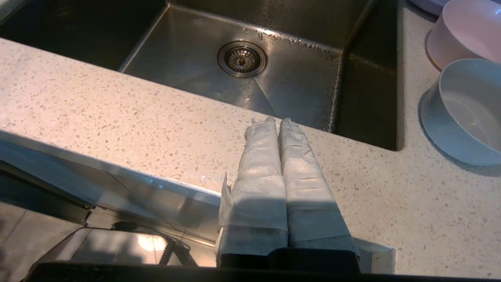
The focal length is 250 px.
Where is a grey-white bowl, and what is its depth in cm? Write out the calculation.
Pixel: (462, 102)
Endpoints: (460, 60), (460, 160)
Size in pixels = 160 − 60 = 100 px
Actual size ≈ 11.3 cm
Depth = focal length × actual size ÷ size in pixels = 250 × 11.3 ÷ 100 = 28.2 cm
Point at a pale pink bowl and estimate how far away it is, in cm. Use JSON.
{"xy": [467, 14], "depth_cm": 34.7}
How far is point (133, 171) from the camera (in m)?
0.233
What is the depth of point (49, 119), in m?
0.246
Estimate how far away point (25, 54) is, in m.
0.277
